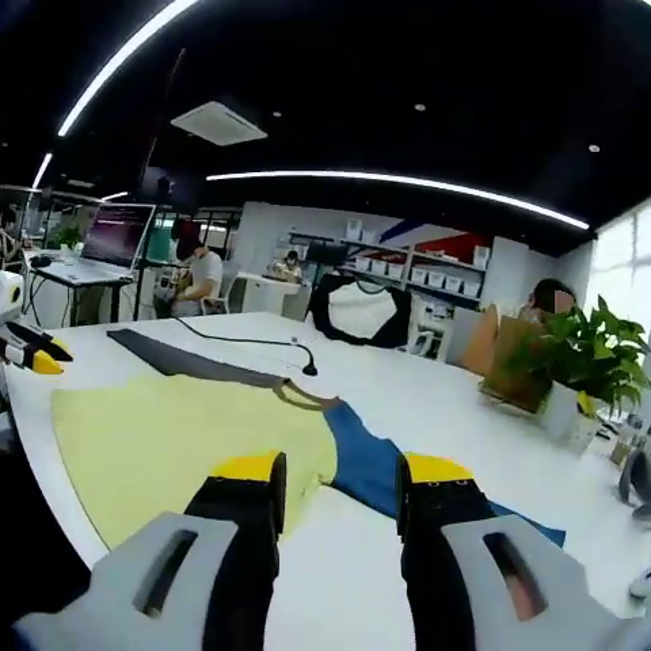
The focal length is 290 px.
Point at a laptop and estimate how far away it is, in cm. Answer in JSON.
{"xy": [110, 254], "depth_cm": 72.1}
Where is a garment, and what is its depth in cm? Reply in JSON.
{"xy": [354, 315], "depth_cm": 129.3}
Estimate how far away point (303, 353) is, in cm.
83.2
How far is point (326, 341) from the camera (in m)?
1.063
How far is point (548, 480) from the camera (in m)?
0.339
